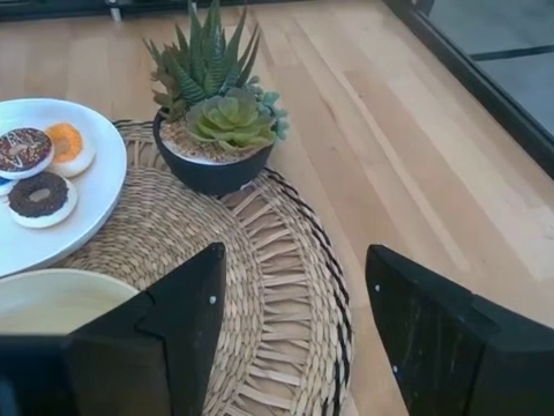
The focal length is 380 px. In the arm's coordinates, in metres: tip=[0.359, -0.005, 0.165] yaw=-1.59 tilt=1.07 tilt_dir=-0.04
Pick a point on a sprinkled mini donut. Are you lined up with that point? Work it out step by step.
Sprinkled mini donut: at (21, 151)
Where the gripper would land if it went straight down: (268, 411)
Error right in the picture ≈ -0.200 m
Error up in the picture ≈ 0.169 m
Picture right, in the arm's axes = (cos(yaw), sin(yaw)) = (cos(-1.59), sin(-1.59)) = (-0.019, -1.000)
Picture up, in the arm's axes = (-sin(yaw), cos(yaw)) = (1.000, -0.019)
Move = error right * picture right + error up * picture up = -0.200 * (-0.019, -1.000) + 0.169 * (1.000, -0.019) = (0.173, 0.197) m
New position = tip + move = (0.359, -0.005) + (0.173, 0.197) = (0.532, 0.192) m
Length of the move = sqrt(0.173^2 + 0.197^2) = 0.262 m
Lined up (within 0.02 m)? 0.262 >= 0.02, so no
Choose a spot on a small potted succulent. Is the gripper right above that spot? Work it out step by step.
Small potted succulent: at (221, 125)
Where the gripper would land if it went straight down: (268, 411)
Error right in the picture ≈ -0.040 m
Error up in the picture ≈ 0.175 m
Picture right, in the arm's axes = (cos(yaw), sin(yaw)) = (cos(-1.59), sin(-1.59)) = (-0.019, -1.000)
Picture up, in the arm's axes = (-sin(yaw), cos(yaw)) = (1.000, -0.019)
Move = error right * picture right + error up * picture up = -0.040 * (-0.019, -1.000) + 0.175 * (1.000, -0.019) = (0.176, 0.037) m
New position = tip + move = (0.359, -0.005) + (0.176, 0.037) = (0.535, 0.032) m
Length of the move = sqrt(0.176^2 + 0.037^2) = 0.180 m
Lined up (within 0.02 m)? 0.180 >= 0.02, so no
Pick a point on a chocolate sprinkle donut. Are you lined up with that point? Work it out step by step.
Chocolate sprinkle donut: at (30, 208)
Where the gripper would land if it went straight down: (268, 411)
Error right in the picture ≈ -0.188 m
Error up in the picture ≈ 0.131 m
Picture right, in the arm's axes = (cos(yaw), sin(yaw)) = (cos(-1.59), sin(-1.59)) = (-0.019, -1.000)
Picture up, in the arm's axes = (-sin(yaw), cos(yaw)) = (1.000, -0.019)
Move = error right * picture right + error up * picture up = -0.188 * (-0.019, -1.000) + 0.131 * (1.000, -0.019) = (0.135, 0.186) m
New position = tip + move = (0.359, -0.005) + (0.135, 0.186) = (0.494, 0.181) m
Length of the move = sqrt(0.135^2 + 0.186^2) = 0.230 m
Lined up (within 0.02 m)? 0.230 >= 0.02, so no
